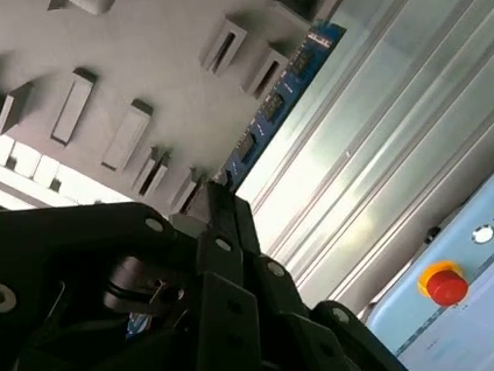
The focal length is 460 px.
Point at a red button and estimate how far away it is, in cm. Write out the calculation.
Position in the image: (447, 287)
Endpoints: (433, 275), (460, 301)
Apparent span = √((460 - 433)² + (301 - 275)²) = 37 px
Physical span ≈ 3.0 cm
Distance = focal length × physical span / apparent span = 460 × 3.0 / 37 = 37.3 cm
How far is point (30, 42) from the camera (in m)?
0.33
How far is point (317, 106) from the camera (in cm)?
35.8
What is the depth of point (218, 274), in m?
0.11
